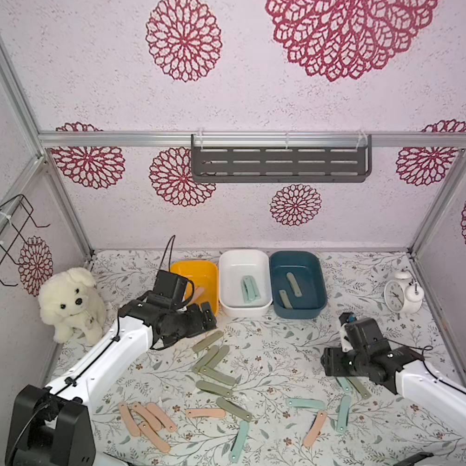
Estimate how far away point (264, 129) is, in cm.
94.6
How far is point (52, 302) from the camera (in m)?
0.872
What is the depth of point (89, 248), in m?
1.259
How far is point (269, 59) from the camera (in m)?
0.810
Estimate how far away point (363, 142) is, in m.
0.939
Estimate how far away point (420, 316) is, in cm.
106.9
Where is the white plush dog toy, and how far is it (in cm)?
(69, 302), 88.1 cm
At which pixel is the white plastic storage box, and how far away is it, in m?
(245, 275), 1.155 m
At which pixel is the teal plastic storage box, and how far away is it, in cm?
(308, 269), 115.6 cm
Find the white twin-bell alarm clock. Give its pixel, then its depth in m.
(403, 297), 0.985 m
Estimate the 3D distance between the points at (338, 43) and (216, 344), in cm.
80.7
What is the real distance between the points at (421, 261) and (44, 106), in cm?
128.4
